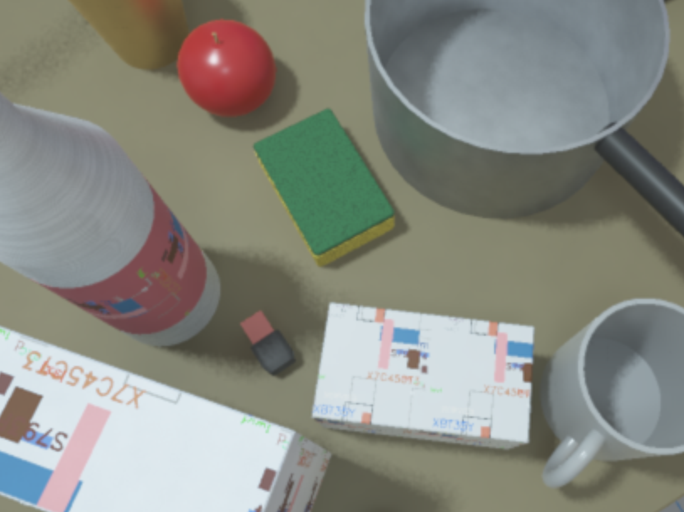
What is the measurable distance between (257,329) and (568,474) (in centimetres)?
22.3

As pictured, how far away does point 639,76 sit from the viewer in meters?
0.467

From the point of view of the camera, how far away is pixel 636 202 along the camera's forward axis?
0.511 meters

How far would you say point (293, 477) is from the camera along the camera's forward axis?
324 mm

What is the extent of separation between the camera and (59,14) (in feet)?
1.952

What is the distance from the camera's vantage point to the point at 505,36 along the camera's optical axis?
560mm

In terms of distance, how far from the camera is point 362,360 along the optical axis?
41.1 cm

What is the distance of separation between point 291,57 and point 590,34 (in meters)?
0.244

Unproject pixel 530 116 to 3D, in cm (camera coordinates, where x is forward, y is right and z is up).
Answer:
(53.5, 15.0, 11.2)

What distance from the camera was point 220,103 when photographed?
0.512 metres

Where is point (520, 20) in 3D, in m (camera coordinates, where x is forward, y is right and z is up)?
(0.564, 0.150, 0.199)

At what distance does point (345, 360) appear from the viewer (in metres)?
0.412

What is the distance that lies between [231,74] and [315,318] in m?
0.184

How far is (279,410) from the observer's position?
0.480 m

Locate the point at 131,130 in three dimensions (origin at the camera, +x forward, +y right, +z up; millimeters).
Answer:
(556, -162, 99)
